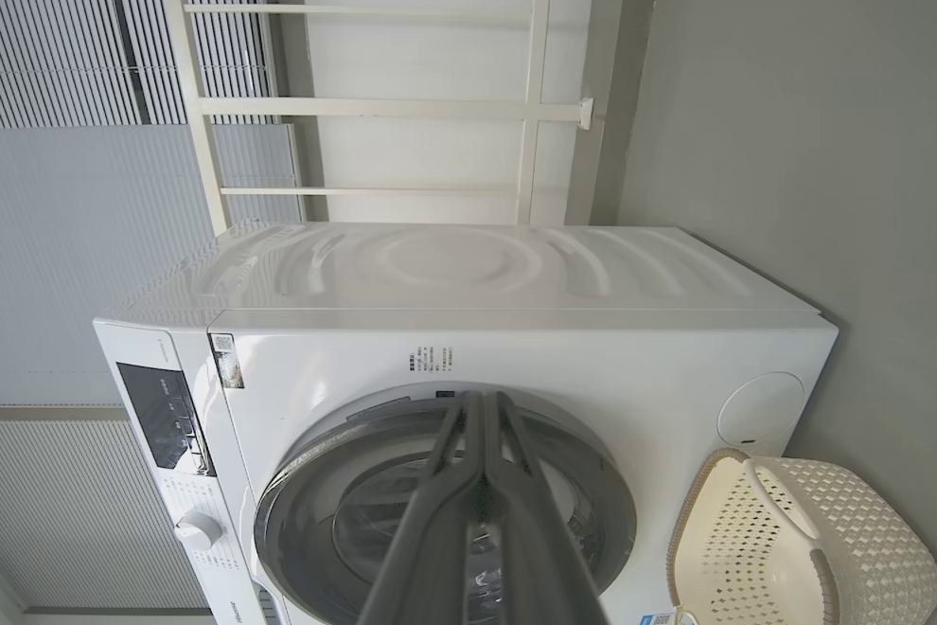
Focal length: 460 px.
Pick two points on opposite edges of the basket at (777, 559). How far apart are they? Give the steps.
Physical size ~ 29.7 cm
Opposite edges: (667, 559), (933, 559)
Size in pixels = 933 - 667 = 266 px
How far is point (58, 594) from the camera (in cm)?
196.3
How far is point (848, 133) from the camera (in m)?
0.481
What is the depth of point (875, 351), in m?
0.459
